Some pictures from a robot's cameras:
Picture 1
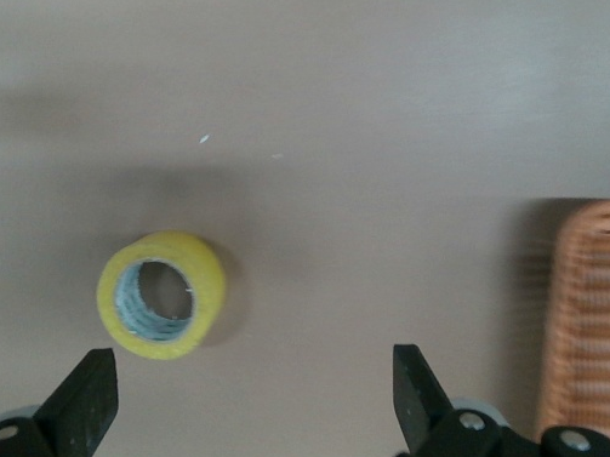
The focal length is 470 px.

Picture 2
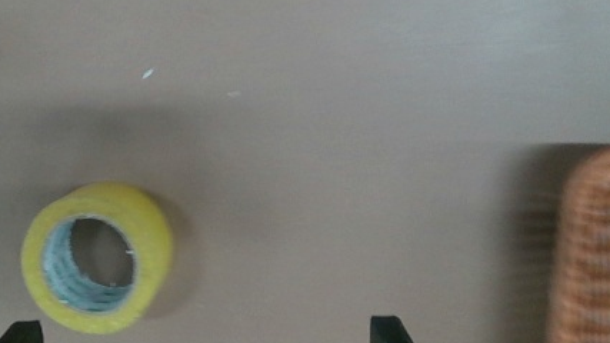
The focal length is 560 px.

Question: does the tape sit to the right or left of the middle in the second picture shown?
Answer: left

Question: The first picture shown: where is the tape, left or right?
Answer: left

